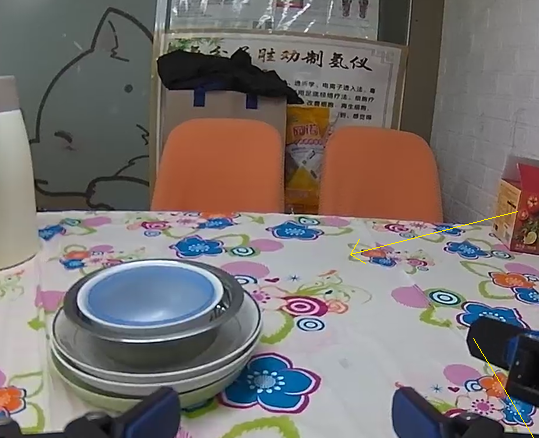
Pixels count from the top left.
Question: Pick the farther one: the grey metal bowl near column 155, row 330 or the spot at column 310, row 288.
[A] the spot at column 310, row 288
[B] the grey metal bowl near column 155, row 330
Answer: [A] the spot at column 310, row 288

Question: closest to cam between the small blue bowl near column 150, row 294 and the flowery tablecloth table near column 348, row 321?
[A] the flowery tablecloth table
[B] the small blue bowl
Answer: [B] the small blue bowl

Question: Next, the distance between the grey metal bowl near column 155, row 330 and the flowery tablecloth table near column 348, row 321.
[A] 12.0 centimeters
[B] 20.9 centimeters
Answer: [B] 20.9 centimeters

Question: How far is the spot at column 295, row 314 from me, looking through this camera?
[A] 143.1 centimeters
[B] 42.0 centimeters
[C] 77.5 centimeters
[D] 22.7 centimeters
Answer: [B] 42.0 centimeters

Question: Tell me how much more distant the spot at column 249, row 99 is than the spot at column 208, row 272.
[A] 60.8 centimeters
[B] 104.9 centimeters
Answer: [B] 104.9 centimeters

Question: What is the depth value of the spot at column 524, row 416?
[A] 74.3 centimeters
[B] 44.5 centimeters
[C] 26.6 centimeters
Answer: [C] 26.6 centimeters

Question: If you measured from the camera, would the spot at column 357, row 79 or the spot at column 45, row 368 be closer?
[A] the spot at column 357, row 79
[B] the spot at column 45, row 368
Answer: [B] the spot at column 45, row 368

